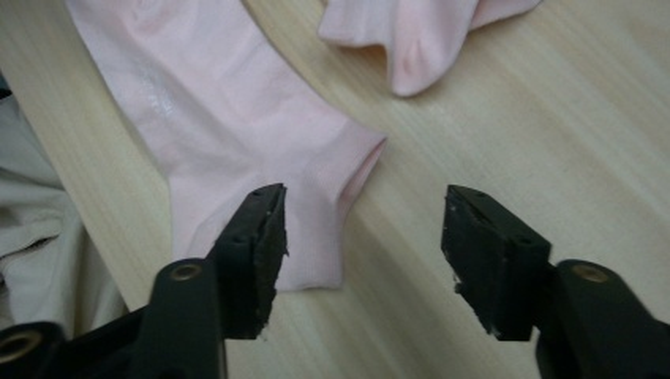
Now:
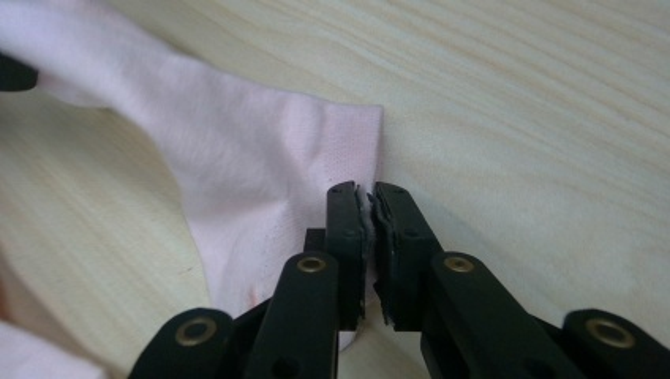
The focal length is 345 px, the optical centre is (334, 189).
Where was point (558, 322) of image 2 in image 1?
out of view
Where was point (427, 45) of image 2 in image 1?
out of view
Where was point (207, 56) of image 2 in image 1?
out of view
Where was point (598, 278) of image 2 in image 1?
out of view
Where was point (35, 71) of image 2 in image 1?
out of view
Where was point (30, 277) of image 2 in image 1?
[279, 41]
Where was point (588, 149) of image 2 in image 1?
out of view
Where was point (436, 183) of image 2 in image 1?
[653, 43]
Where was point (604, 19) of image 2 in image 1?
out of view
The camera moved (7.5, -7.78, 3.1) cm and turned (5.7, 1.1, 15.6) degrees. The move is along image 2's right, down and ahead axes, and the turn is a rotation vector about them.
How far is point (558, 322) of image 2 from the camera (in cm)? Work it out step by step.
Match in image 1: out of view, so can't triangulate
Depth: about 10.4 cm
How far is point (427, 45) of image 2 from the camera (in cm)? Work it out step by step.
Match in image 1: out of view, so can't triangulate
Depth: about 13.7 cm
